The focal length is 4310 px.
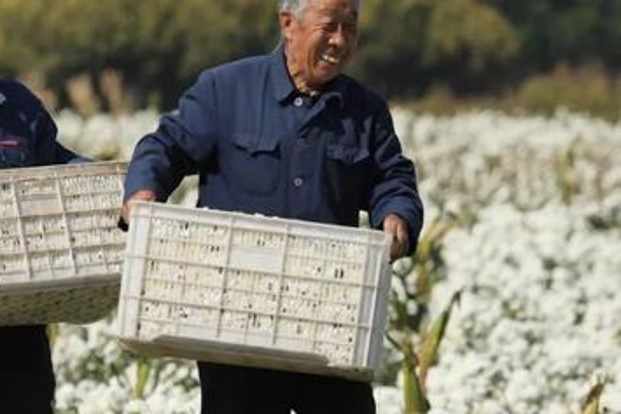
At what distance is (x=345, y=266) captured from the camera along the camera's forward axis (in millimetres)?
9494

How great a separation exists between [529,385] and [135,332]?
8361 millimetres

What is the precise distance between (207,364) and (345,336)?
3.23 feet

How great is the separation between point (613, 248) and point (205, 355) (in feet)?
54.6

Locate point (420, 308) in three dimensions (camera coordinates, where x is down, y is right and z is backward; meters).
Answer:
(0.49, 0.54, -20.96)

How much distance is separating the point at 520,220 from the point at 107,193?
60.5ft

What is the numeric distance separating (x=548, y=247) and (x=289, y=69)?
51.2 feet

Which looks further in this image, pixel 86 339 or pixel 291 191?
pixel 86 339

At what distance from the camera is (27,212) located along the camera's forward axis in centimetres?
1108

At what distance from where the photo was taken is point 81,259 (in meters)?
11.2

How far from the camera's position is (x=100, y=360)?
1950cm

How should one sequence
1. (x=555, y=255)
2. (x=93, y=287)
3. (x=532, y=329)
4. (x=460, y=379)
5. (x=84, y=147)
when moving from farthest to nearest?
(x=84, y=147), (x=555, y=255), (x=532, y=329), (x=460, y=379), (x=93, y=287)

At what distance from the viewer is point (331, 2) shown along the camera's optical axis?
9768mm

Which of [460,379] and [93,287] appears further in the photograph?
[460,379]

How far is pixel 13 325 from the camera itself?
470 inches

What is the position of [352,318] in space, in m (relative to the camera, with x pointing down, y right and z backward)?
(0.25, 0.09, -9.45)

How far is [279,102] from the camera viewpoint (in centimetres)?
1013

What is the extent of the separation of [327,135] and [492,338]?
985 cm

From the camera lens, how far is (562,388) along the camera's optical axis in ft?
60.6

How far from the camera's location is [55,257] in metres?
11.1

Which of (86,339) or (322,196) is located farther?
(86,339)

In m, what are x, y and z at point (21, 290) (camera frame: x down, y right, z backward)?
(0.21, -0.73, -10.91)

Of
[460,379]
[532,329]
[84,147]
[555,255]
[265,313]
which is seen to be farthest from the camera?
[84,147]
